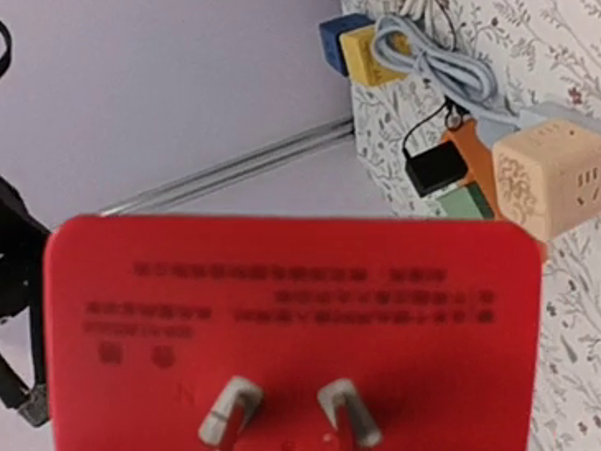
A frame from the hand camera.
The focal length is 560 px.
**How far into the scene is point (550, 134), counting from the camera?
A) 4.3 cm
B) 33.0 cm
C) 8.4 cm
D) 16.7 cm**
B

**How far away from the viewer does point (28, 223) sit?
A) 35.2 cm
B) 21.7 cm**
B

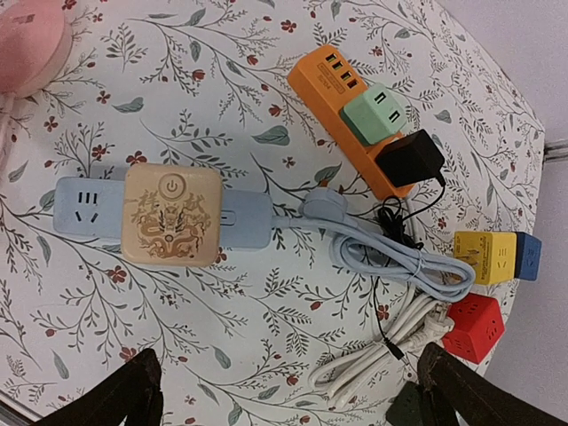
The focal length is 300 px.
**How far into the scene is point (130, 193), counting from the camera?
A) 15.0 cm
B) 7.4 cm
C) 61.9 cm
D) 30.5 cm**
A

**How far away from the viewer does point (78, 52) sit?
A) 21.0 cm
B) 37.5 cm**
A

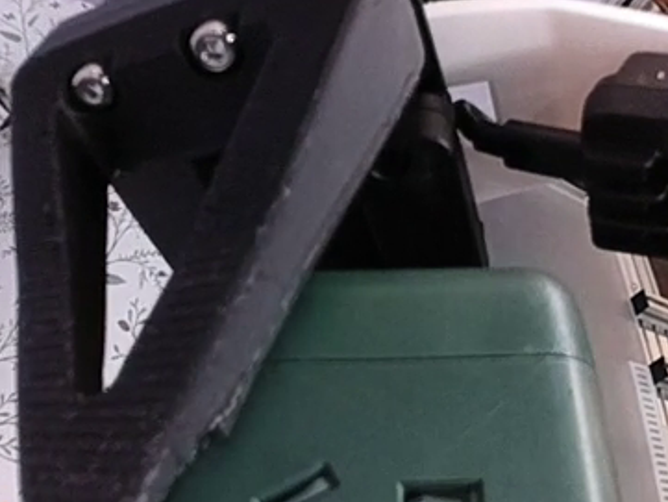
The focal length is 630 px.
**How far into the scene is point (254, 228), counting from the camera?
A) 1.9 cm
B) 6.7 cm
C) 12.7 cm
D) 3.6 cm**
B

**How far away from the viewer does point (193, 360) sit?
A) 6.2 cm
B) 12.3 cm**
A

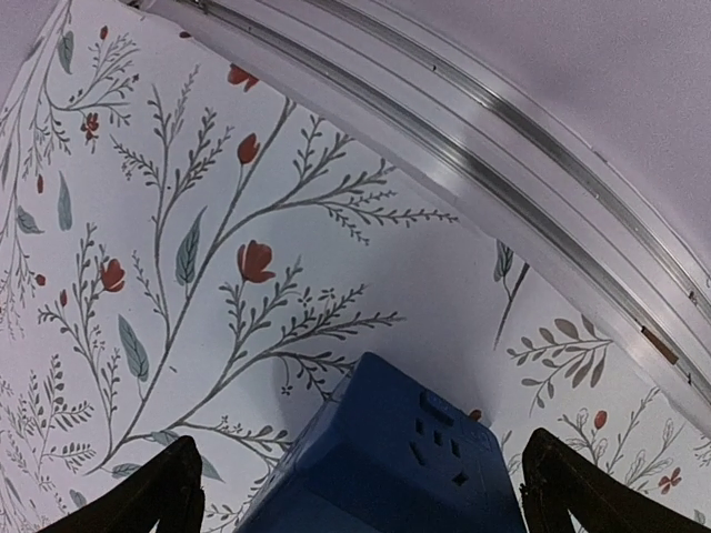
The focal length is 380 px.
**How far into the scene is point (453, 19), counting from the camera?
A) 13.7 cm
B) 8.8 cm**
A

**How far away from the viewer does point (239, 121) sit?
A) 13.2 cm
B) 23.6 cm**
A

